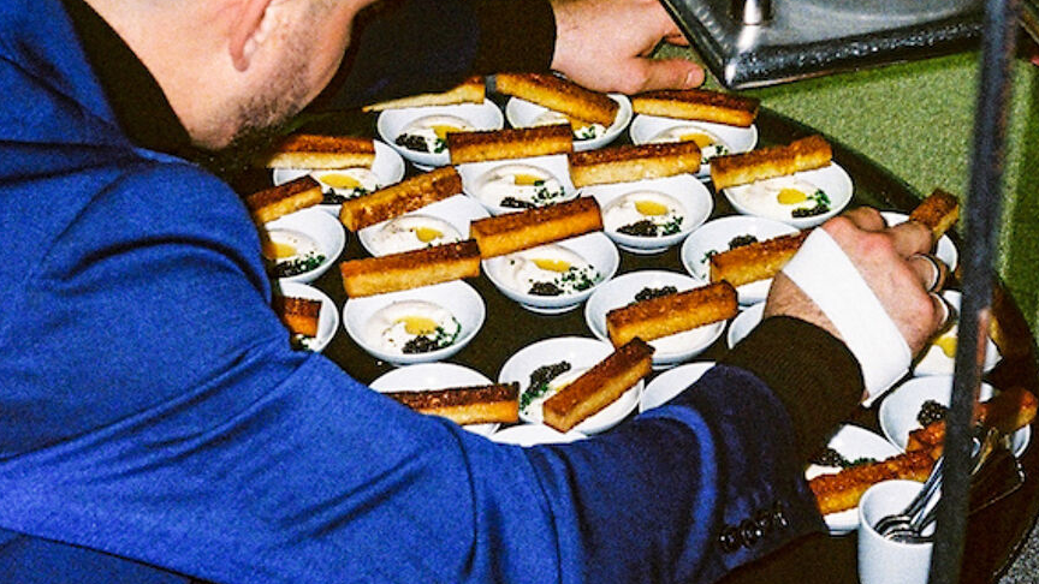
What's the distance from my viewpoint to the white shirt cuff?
1.72 m.
